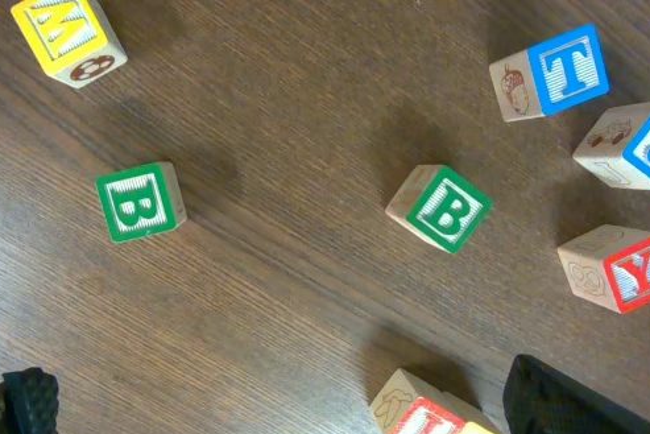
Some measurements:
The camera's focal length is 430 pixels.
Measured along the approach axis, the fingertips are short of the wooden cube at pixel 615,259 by 10.4 cm.
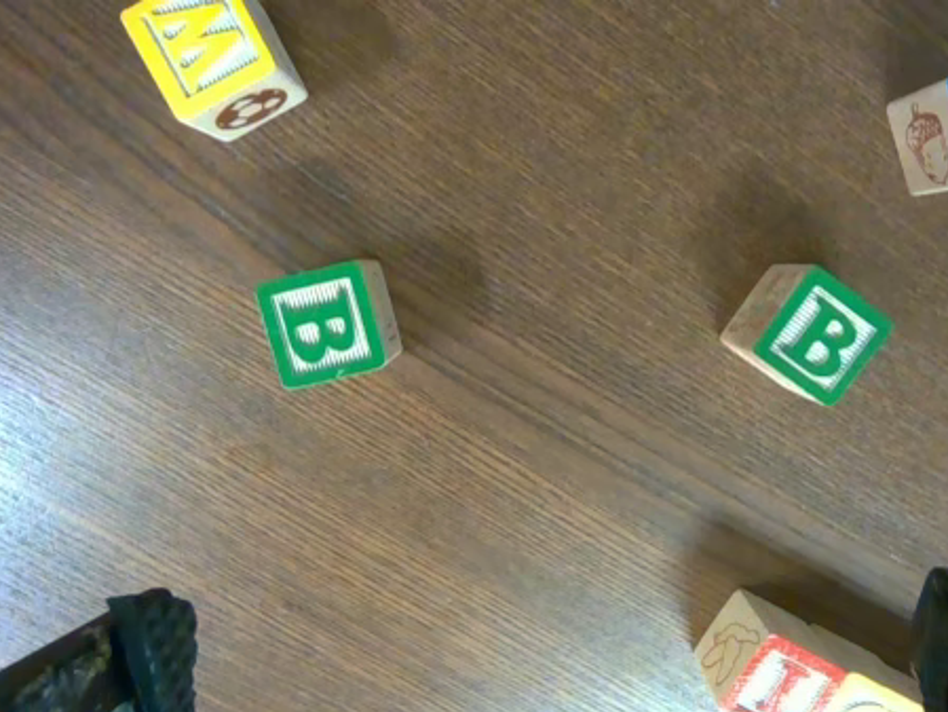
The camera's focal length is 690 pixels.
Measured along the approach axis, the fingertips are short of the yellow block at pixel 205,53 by 12.2 cm.
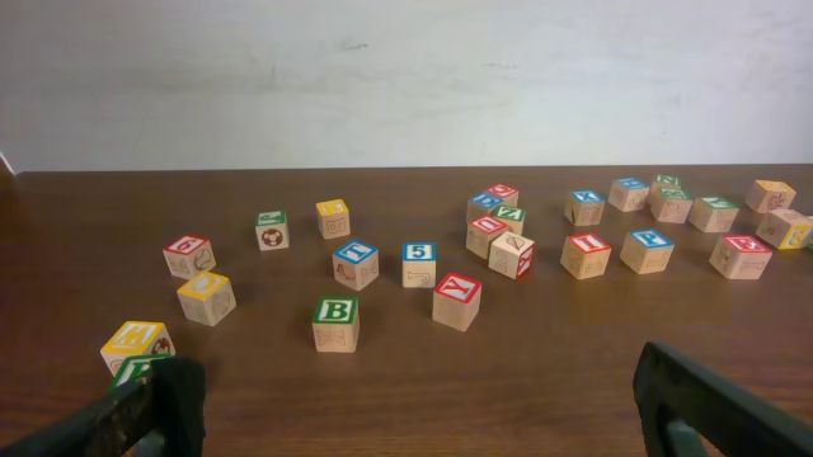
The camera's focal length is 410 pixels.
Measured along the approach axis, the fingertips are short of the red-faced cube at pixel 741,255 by 25.6 cm.
